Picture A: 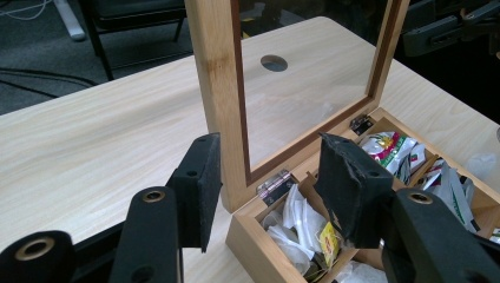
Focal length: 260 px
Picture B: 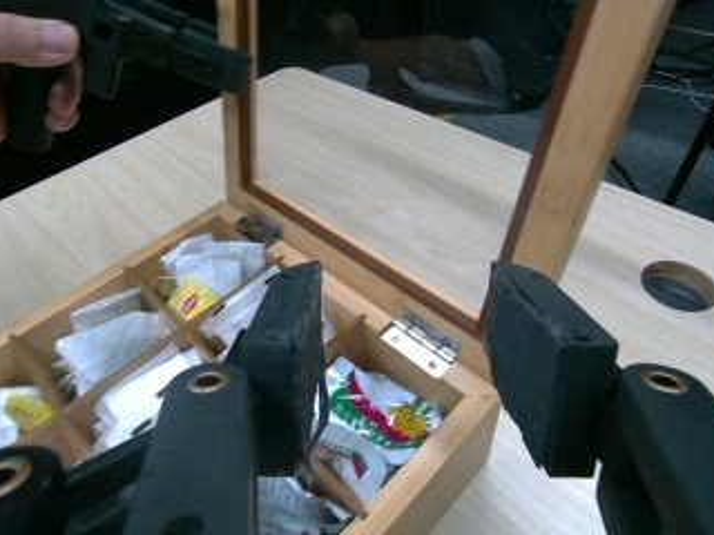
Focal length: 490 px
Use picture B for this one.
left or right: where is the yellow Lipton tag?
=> left
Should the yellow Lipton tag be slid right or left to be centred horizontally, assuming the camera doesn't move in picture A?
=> left
